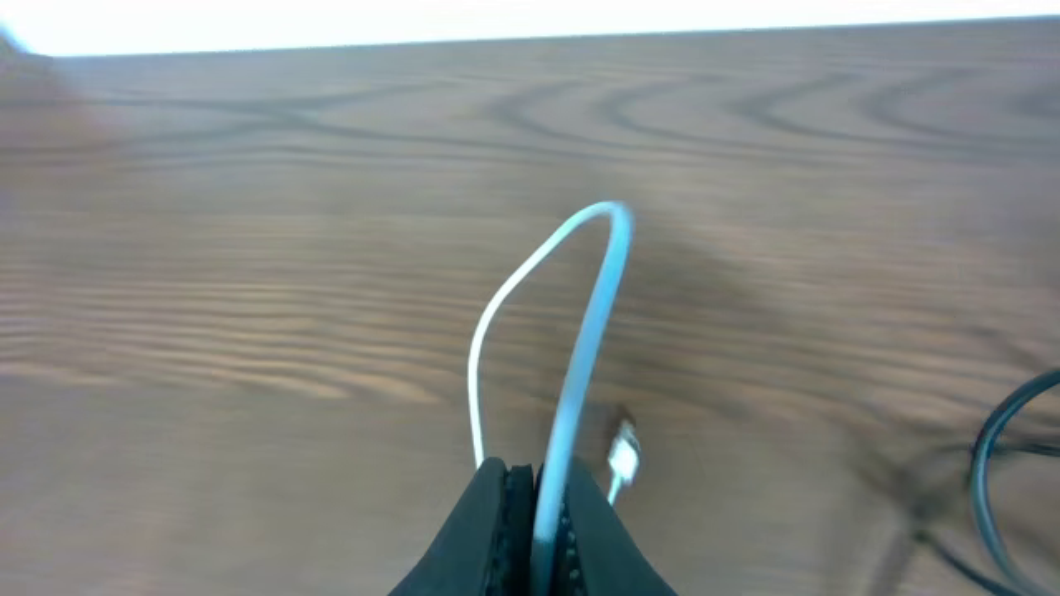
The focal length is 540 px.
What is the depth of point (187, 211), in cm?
42.9
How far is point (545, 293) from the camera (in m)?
0.355
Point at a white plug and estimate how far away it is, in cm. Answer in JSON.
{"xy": [623, 457], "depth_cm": 29.8}
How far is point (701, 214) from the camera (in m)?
0.373
